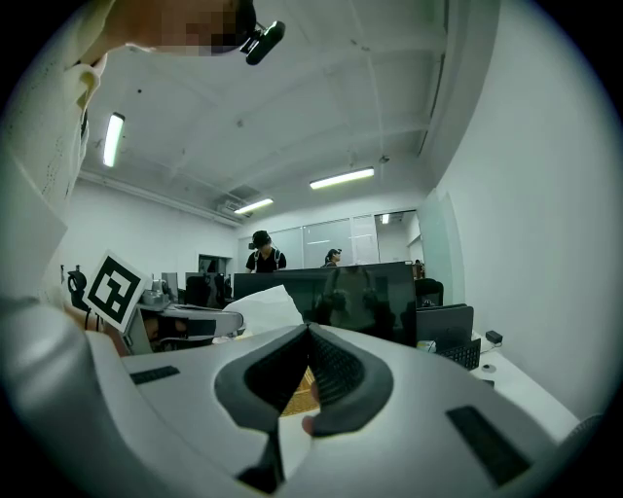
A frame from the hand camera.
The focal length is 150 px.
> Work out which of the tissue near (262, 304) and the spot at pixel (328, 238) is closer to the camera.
the tissue near (262, 304)
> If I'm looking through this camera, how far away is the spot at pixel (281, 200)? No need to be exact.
around 3.8 m
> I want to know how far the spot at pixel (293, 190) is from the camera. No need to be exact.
around 3.6 m
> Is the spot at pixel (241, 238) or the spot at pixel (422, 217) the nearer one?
the spot at pixel (422, 217)
